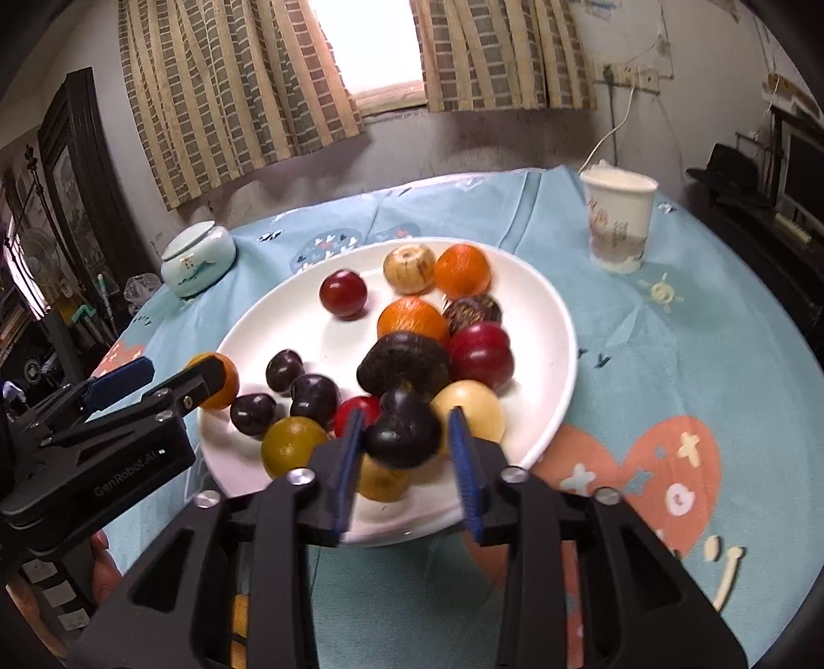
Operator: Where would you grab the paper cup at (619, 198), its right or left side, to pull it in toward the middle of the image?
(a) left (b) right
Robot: a
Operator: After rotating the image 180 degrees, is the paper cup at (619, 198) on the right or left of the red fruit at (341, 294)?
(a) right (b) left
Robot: b
